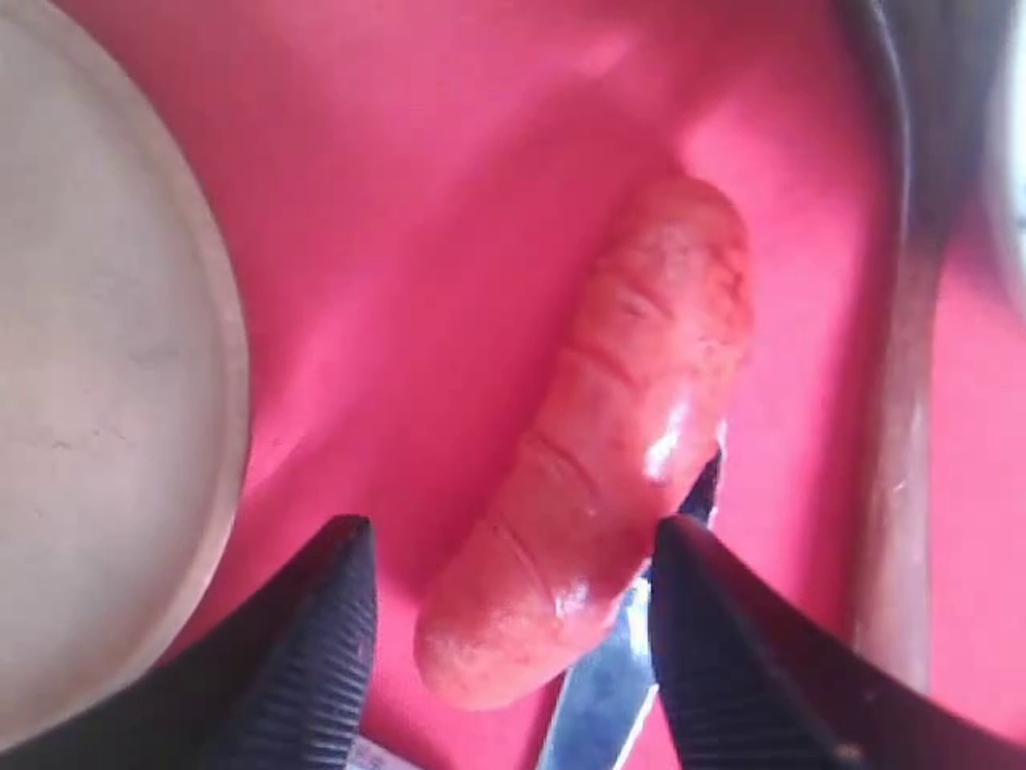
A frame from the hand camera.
[INFO] the sausage length estimate: 91 mm
[INFO] the sausage grasp width: 27 mm
[INFO] the plate distance from lens: 144 mm
[INFO] the knife at (598, 716) → the sausage at (611, 449) length: 61 mm
[INFO] camera range to the sausage: 119 mm
